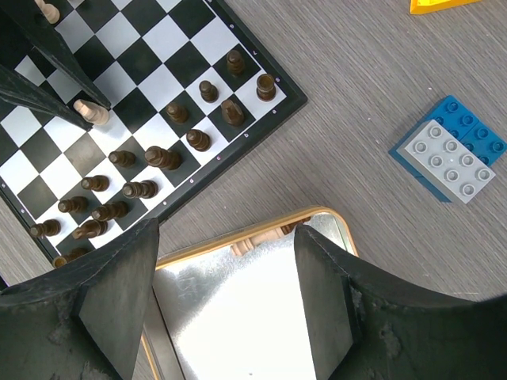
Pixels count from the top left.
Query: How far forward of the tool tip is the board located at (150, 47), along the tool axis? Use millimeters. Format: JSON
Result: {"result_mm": 217}
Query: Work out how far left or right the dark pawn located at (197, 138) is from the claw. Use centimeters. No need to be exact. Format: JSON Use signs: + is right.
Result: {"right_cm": -2}
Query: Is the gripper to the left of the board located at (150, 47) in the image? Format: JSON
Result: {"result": false}
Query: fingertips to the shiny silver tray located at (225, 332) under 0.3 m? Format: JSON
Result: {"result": true}
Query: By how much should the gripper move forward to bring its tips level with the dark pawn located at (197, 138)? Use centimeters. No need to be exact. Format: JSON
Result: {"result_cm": 12}
